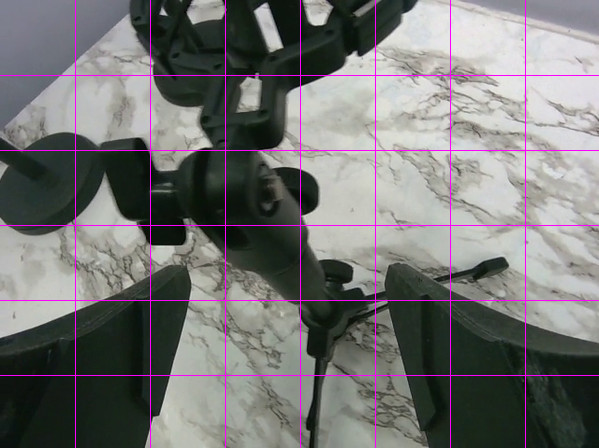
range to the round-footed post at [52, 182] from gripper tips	12 inches.
